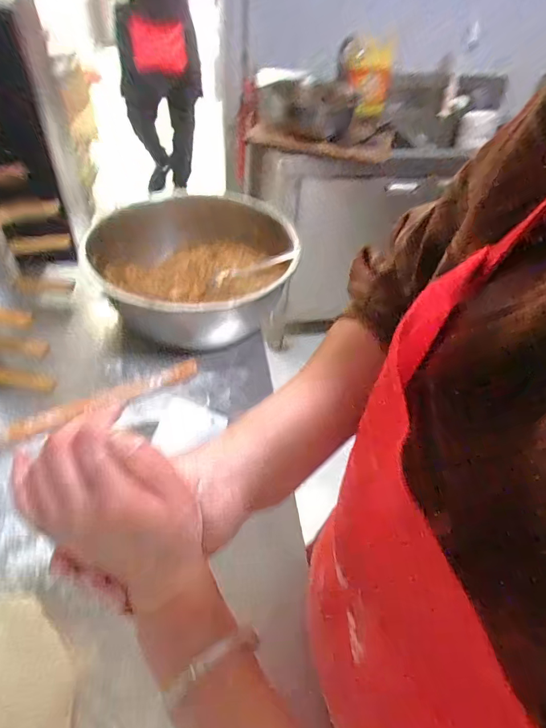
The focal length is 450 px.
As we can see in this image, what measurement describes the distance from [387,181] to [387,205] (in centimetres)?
10.8

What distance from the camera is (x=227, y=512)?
27.7 centimetres

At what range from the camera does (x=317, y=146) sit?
1258mm

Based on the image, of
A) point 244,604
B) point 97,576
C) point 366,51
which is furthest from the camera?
point 366,51

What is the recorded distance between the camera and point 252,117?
4.533 feet

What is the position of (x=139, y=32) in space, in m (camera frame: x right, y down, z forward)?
(-0.493, -1.228, 1.660)

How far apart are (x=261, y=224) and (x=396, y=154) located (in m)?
0.739

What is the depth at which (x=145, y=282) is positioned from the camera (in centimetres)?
74.2

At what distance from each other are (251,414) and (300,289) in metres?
1.419

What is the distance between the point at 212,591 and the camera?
10.12 inches

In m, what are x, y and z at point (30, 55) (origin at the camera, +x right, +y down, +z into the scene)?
(-0.597, -0.760, 1.103)

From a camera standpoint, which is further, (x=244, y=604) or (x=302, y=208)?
(x=302, y=208)

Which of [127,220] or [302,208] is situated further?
[302,208]

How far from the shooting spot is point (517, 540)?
15.2cm

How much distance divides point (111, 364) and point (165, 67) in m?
1.695

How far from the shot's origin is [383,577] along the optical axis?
182 millimetres

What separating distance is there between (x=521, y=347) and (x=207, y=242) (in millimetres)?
772

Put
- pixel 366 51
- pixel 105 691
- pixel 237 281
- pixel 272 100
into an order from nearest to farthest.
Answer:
1. pixel 105 691
2. pixel 237 281
3. pixel 272 100
4. pixel 366 51

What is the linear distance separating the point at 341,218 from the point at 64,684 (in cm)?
141.5

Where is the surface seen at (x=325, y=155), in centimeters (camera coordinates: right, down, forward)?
(15.1, -59.9, 128.4)

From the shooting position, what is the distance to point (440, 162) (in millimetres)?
1459

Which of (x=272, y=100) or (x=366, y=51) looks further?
(x=366, y=51)

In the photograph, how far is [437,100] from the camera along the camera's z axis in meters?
1.723
